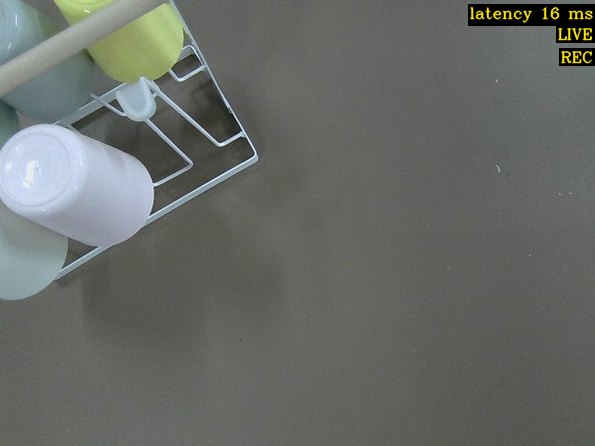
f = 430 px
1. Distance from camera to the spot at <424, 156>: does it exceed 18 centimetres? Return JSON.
{"result": true}
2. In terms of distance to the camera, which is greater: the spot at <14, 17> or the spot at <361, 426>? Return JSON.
{"result": "spot at <361, 426>"}
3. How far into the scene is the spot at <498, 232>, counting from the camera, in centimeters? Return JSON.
{"result_cm": 39.3}
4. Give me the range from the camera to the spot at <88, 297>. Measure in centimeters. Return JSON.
{"result_cm": 39.7}
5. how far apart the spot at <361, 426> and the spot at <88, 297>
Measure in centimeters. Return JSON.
{"result_cm": 27.1}
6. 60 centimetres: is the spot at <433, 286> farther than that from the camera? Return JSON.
{"result": false}
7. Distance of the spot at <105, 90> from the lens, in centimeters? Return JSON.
{"result_cm": 42.3}
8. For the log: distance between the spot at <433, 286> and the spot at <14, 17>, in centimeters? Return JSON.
{"result_cm": 37.2}
